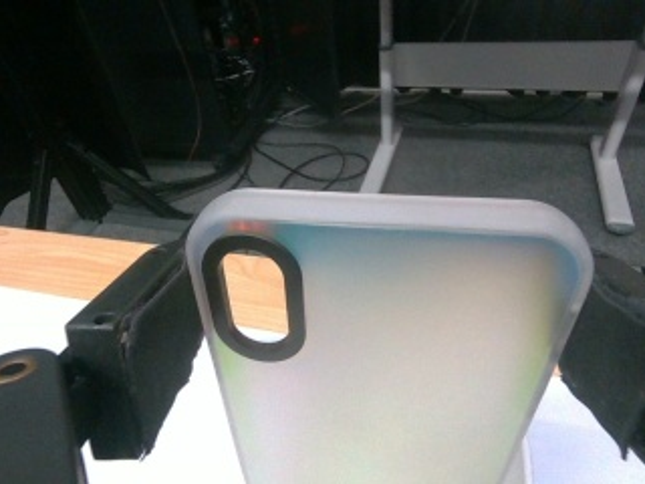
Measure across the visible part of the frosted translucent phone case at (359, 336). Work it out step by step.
Real size: about 6.5 cm
Opposite edges: (206, 336), (567, 336)
Apparent size = 567 - 206 = 361 px
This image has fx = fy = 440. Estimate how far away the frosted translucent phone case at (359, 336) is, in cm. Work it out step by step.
Distance from the camera = focal length * real size / apparent size = 440 * 6.5 / 361 = 7.9 cm
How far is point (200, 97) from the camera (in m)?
1.475
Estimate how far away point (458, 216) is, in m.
0.068
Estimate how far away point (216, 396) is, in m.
0.311
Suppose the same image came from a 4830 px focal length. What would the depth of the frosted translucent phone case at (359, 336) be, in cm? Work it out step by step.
Distance from the camera = focal length * real size / apparent size = 4830 * 6.5 / 361 = 87.0 cm
